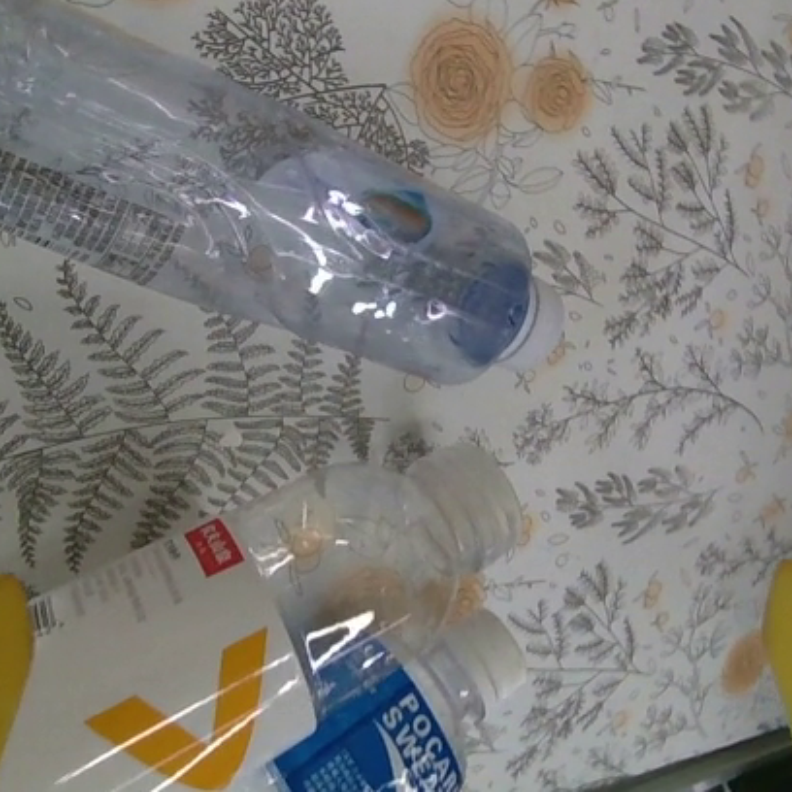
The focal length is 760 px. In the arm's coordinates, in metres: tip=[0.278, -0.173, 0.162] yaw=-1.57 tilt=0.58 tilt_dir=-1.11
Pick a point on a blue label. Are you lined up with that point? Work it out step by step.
Blue label: pixel (391, 734)
Spot straight below the gripper: (130, 360)
Error right in the picture ≈ 0.054 m
Error up in the picture ≈ -0.112 m
Picture right, in the arm's axes = (cos(yaw), sin(yaw)) = (cos(-1.57), sin(-1.57)) = (0.001, -1.000)
Picture up, in the arm's axes = (-sin(yaw), cos(yaw)) = (1.000, 0.001)
Move = error right · picture right + error up · picture up = 0.054 · (0.001, -1.000) + (-0.112) · (1.000, 0.001) = (-0.112, -0.054) m
Target = tip + move = (0.278, -0.173) + (-0.112, -0.054) = (0.166, -0.227) m
Length of the move = √((-0.112)² + (-0.054)²) = 0.124 m
Lined up (within 0.02 m)? 0.124 ≥ 0.02, so no
